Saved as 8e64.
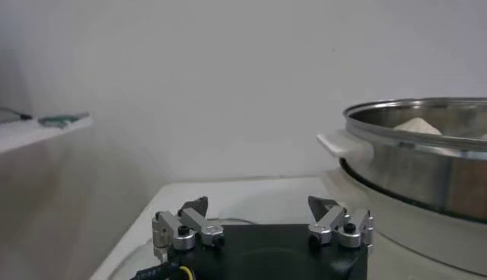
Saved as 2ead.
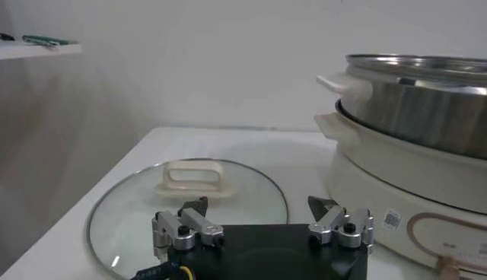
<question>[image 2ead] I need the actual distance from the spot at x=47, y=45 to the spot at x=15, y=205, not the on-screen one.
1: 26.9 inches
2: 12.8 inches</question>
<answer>1</answer>
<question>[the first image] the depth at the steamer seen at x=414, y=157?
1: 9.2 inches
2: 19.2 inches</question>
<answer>1</answer>
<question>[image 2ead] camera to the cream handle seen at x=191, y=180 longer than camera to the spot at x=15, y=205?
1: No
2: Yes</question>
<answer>1</answer>
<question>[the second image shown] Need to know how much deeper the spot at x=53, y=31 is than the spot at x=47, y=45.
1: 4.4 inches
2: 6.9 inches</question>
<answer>2</answer>
